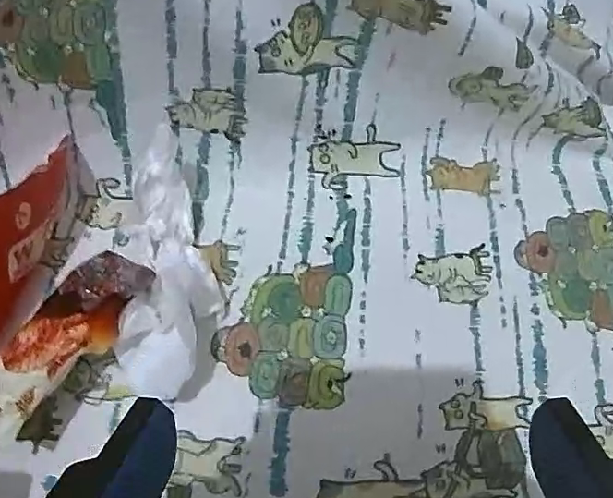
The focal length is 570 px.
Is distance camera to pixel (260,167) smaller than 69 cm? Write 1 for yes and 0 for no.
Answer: 1
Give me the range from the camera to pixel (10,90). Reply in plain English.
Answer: Pixel (10,90) sits about 25.6 cm away.
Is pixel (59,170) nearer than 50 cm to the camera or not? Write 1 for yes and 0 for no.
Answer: 1
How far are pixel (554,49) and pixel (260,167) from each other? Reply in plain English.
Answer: roughly 17.9 cm
